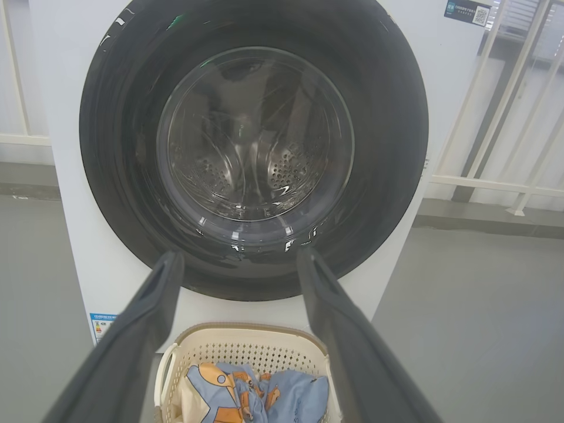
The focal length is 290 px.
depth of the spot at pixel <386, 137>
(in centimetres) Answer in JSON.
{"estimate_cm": 42.7}
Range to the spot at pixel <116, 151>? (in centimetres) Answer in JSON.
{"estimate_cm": 37.4}
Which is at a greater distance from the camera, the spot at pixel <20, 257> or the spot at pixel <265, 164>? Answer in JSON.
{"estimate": "spot at pixel <20, 257>"}
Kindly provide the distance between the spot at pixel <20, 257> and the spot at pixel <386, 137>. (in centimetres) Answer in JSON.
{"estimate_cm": 104.7}
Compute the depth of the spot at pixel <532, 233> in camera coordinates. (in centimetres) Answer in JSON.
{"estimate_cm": 144.7}
